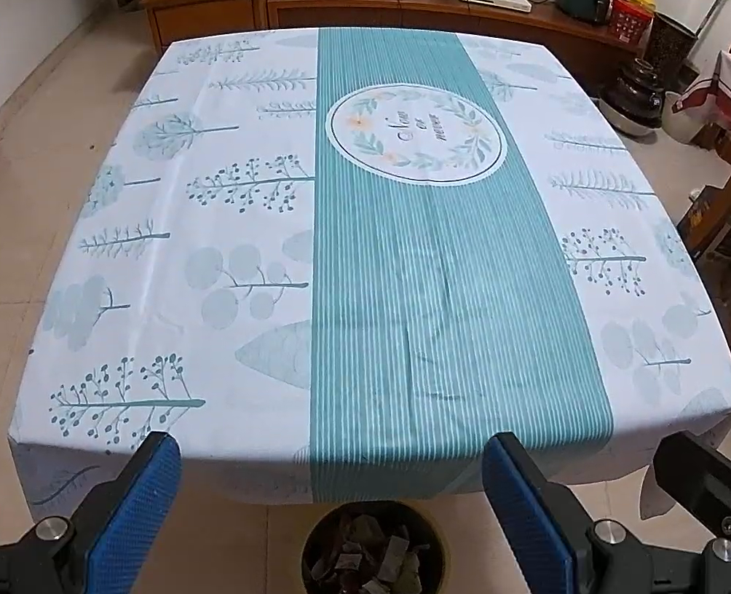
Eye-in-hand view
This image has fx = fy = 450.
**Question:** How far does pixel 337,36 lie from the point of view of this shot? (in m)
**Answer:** 0.61 meters from the camera.

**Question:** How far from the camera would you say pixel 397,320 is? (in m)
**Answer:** Approximately 0.33 meters.

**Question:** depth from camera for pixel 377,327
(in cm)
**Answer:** It's 33 centimeters away.

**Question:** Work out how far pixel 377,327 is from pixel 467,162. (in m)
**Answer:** Approximately 0.22 meters.

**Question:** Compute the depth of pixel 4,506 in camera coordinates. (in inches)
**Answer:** Roughly 29 inches.

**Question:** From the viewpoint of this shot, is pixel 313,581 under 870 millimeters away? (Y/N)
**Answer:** Y

